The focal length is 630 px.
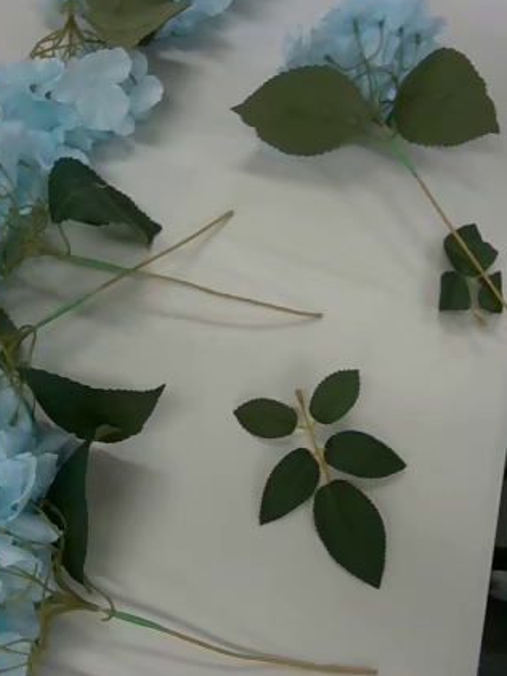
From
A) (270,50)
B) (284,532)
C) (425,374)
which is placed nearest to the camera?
(284,532)

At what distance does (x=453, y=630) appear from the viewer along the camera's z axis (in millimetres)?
409

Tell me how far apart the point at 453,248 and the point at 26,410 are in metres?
0.36

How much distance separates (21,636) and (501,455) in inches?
13.95

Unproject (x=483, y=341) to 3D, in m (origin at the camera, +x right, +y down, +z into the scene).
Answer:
(0.186, 0.004, 0.516)

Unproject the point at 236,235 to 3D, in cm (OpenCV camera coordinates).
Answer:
(-1.4, -8.3, 52.8)

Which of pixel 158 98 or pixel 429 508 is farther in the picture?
pixel 158 98

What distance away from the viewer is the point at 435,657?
0.40 metres

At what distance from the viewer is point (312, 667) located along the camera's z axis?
385mm

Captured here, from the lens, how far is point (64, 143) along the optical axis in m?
0.48

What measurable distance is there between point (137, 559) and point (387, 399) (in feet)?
0.72

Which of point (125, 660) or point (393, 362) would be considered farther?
point (393, 362)

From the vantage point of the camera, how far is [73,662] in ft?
1.20

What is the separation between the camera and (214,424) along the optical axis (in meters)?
0.45

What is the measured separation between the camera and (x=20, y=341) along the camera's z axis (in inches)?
16.77

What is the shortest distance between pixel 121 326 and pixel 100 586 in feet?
0.62

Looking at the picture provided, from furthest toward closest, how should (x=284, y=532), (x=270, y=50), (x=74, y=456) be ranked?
(x=270, y=50) > (x=284, y=532) > (x=74, y=456)

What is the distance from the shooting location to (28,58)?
1.776 ft

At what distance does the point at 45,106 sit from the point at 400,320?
31.1cm

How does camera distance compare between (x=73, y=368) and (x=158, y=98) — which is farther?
(x=158, y=98)

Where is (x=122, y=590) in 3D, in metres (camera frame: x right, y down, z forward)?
(-0.084, 0.163, 0.390)

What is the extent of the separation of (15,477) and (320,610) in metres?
0.21

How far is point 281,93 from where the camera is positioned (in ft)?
1.73
